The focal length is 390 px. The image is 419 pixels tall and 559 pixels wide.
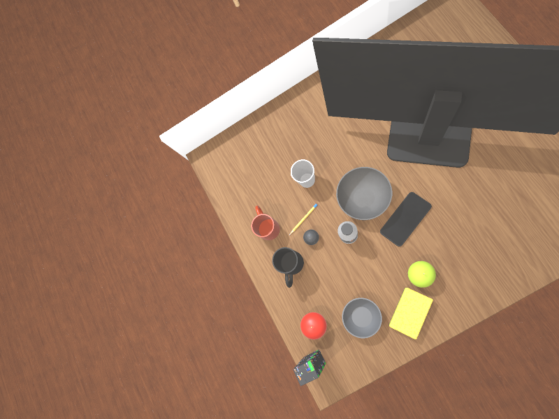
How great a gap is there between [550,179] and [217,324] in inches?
64.12

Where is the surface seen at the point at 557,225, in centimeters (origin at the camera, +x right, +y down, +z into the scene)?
(72.0, 4.1, 100.8)

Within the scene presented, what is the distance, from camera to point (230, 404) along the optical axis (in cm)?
197.9

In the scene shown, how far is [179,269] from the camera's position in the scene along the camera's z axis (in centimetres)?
217.9

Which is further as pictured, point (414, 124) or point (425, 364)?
point (425, 364)

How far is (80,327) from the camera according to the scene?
2237mm

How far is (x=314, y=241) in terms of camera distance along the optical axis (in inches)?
43.20

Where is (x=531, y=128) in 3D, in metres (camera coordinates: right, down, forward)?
(0.617, -0.199, 0.954)

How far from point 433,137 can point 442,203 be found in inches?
7.18

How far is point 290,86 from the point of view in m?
1.239

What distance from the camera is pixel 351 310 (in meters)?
1.066

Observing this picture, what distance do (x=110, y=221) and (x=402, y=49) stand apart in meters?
2.056

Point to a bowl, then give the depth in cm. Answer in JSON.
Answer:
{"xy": [362, 318], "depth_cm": 106.1}

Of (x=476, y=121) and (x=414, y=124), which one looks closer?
(x=476, y=121)

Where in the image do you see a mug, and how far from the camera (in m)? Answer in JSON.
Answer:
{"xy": [265, 225], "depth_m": 1.169}

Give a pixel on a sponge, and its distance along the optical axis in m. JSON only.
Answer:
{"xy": [411, 313], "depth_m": 1.015}

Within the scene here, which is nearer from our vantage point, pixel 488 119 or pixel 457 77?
pixel 457 77

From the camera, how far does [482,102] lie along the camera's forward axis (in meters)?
0.876

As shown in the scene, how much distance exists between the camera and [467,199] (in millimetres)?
1066

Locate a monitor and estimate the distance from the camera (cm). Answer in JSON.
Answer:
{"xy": [438, 91], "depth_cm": 85.7}

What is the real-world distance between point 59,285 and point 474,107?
2365 millimetres
